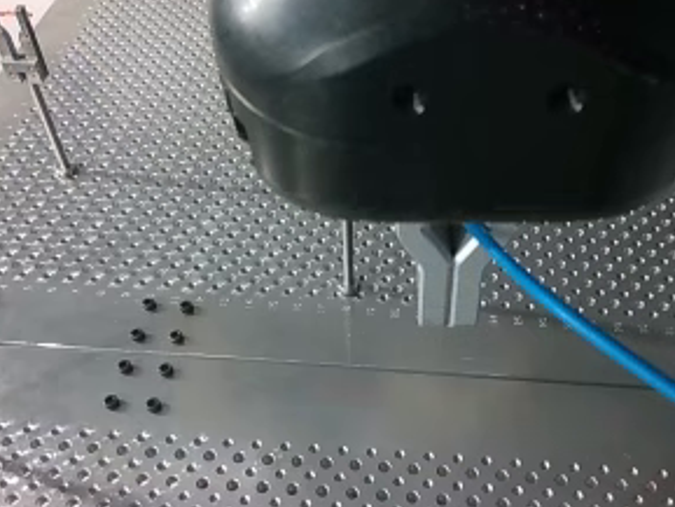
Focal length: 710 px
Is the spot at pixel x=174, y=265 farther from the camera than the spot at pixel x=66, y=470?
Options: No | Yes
Yes
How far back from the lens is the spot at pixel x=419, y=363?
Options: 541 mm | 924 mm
541 mm
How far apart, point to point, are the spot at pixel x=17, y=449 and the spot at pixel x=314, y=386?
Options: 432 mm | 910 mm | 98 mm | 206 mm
206 mm
